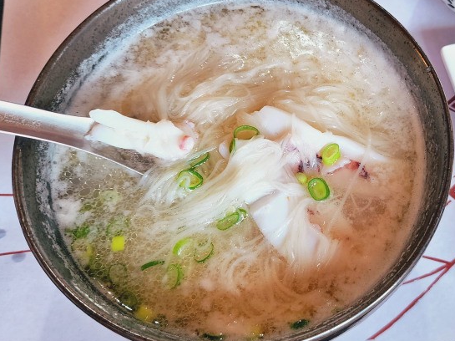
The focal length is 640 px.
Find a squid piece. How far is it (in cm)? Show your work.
Location: (142, 134)
Edge pixels: (92, 125), (194, 145)
Apparent size = √((194 − 92)² + (145 − 125)²) = 104 px
Real size ≈ 4.7 cm
Distance from the camera = focal length × real size ÷ apparent size = 640 × 4.7 ÷ 104 = 28.9 cm
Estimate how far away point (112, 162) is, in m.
0.30
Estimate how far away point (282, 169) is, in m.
0.30
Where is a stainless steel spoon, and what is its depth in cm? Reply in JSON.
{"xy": [27, 125], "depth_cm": 27.1}
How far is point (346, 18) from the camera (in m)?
0.33
